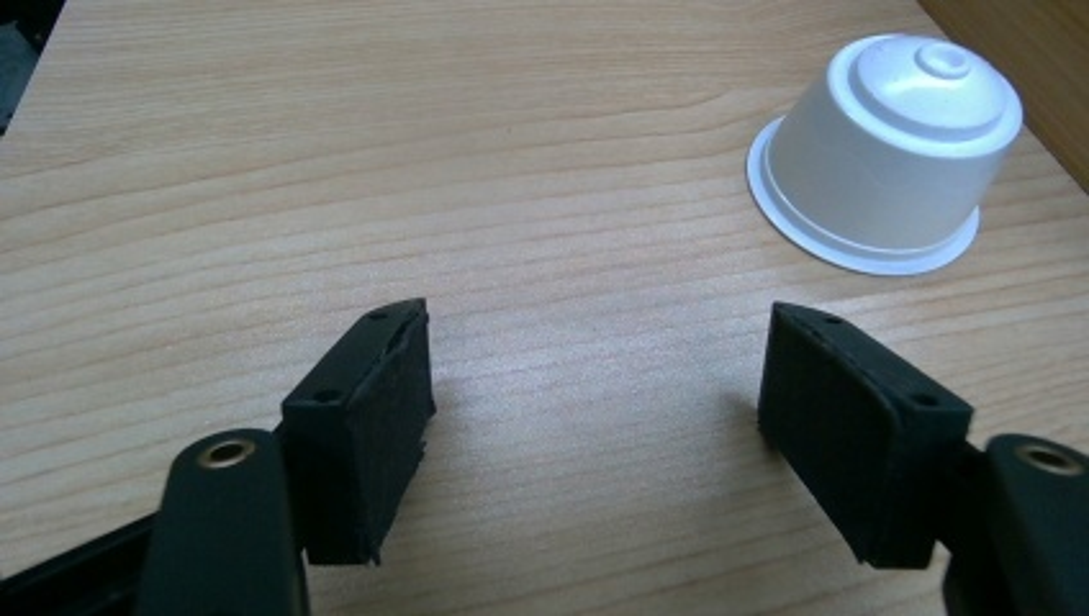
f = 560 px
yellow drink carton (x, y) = Yellow drink carton not found
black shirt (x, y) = Not visible
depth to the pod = 109 millimetres
